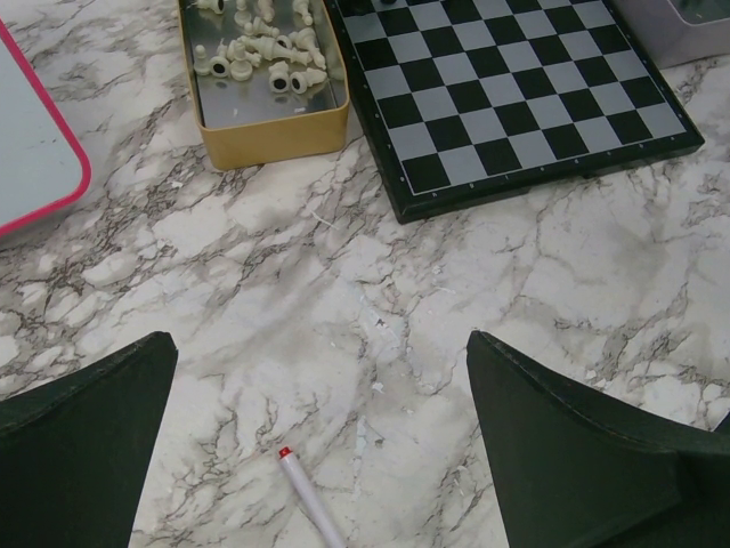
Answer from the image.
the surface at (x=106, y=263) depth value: 35.9 cm
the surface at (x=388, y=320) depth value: 36.5 cm
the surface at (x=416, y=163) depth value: 39.8 cm
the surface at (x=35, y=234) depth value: 36.1 cm
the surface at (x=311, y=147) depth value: 40.0 cm
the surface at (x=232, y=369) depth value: 34.0 cm
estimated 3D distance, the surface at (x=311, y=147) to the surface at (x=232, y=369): 18.6 cm
